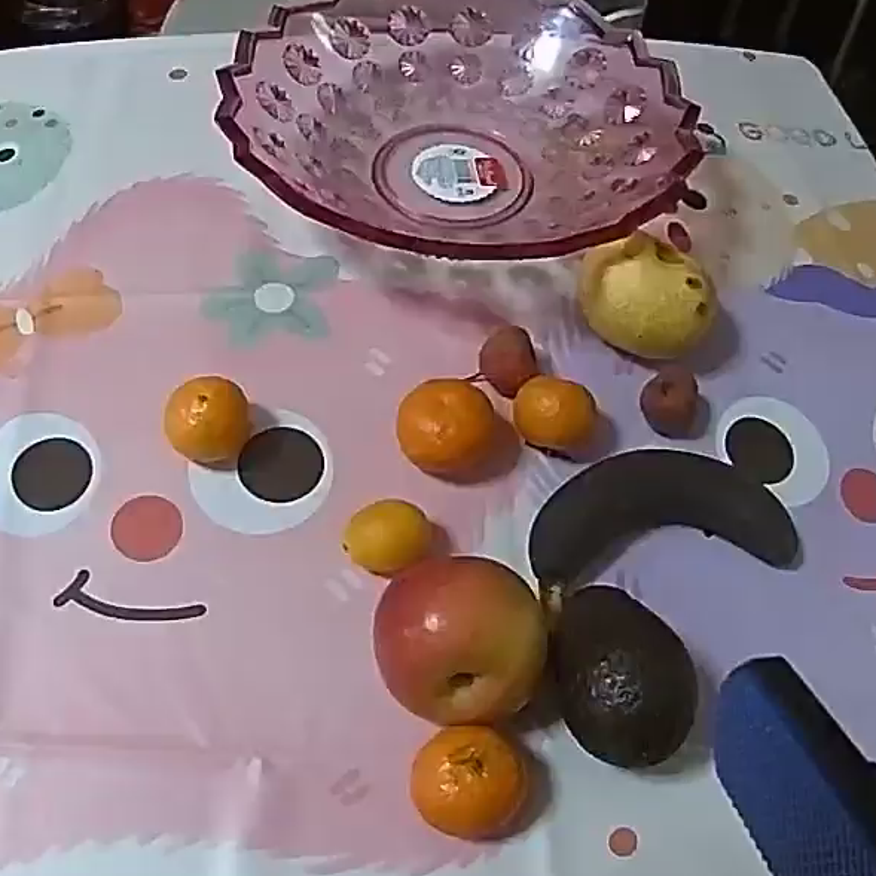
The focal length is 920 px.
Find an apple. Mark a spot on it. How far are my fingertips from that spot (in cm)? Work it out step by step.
Where the fingertips would meet: at (321, 646), depth ≈ 13.1 cm
Apple: at (463, 635), depth ≈ 32.8 cm
Ahead = object depth - fingertip depth = 32.8 - 13.1 = 19.7 cm
Right of the fingertips ≈ 5.2 cm
Down from the fingertips ≈ 4.9 cm
Straight-line distance = √(ahead² + right² + down²) = √(19.7² + 5.2² + 4.9²) = 21.0 cm
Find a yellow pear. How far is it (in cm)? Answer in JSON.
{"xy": [644, 293], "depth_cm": 42.7}
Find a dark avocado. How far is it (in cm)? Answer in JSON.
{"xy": [628, 689], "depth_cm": 32.4}
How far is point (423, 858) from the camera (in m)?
0.332
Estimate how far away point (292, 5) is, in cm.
54.5
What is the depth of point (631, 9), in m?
0.748
